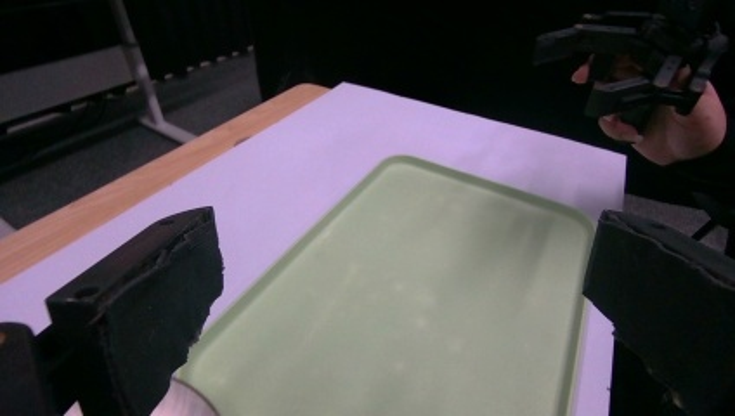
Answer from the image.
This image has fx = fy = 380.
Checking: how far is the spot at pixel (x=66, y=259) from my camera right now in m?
0.369 metres
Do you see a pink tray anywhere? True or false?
False
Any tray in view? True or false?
True
